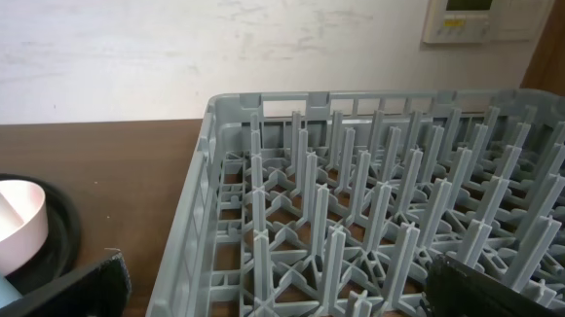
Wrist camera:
### please estimate depth for the spot near (28, 237)
Roughly 28.2 cm.

### is the spot at pixel (373, 251) more distant from the lens than the spot at pixel (145, 148)
(yes/no)
No.

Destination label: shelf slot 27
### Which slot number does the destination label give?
Slot 27

### Is the distance from the camera to the spot at pixel (126, 130) smaller than the distance from the camera to the spot at pixel (224, 217)? (yes/no)
No.

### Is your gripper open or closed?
Open

### What's the range from the camera to the spot at pixel (368, 128)?
Roughly 46.5 cm.

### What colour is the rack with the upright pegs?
Grey

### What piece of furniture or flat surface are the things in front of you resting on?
Table

